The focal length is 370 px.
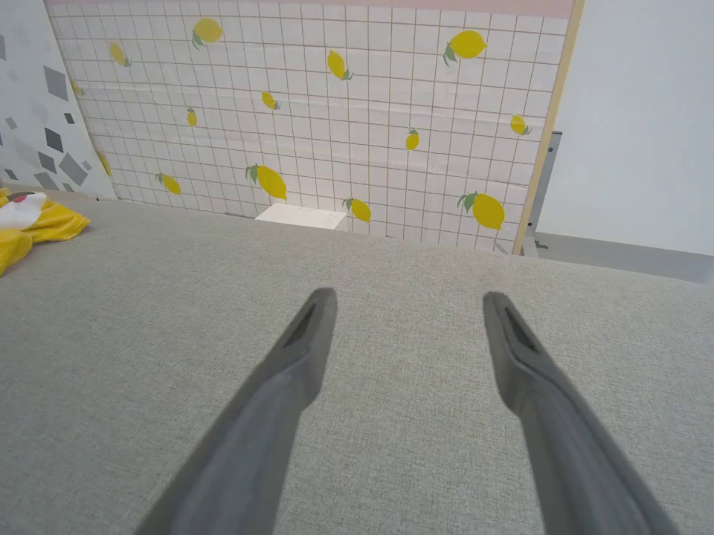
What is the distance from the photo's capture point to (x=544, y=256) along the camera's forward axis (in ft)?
3.470

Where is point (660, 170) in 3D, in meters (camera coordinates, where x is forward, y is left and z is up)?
(0.860, -0.786, 0.252)

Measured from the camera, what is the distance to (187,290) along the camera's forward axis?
1.180ft

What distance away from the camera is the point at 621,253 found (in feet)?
3.277

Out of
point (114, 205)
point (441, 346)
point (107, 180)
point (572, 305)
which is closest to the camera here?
point (441, 346)

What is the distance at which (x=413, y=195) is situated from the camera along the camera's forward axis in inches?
36.25

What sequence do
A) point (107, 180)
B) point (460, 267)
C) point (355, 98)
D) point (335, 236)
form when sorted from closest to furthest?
point (460, 267)
point (335, 236)
point (355, 98)
point (107, 180)

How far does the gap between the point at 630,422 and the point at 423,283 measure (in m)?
0.200

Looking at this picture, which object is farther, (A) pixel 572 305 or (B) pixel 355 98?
(B) pixel 355 98

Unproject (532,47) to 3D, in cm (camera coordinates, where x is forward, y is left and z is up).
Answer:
(67.4, -34.2, 43.1)

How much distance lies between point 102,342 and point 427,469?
266mm

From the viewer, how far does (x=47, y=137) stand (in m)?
1.200

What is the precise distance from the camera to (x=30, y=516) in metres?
0.206

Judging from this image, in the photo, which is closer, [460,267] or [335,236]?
[460,267]

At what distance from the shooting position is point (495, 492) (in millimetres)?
197

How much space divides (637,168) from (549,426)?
1107 mm

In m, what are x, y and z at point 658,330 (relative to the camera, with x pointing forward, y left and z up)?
(0.301, -0.271, -0.057)

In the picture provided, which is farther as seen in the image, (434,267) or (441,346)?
(434,267)

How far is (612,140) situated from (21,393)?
3.746 ft

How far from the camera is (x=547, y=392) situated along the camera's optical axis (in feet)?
0.230

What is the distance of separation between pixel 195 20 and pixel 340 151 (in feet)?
1.424

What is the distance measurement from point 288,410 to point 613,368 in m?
0.288

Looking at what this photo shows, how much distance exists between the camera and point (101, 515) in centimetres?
20.5
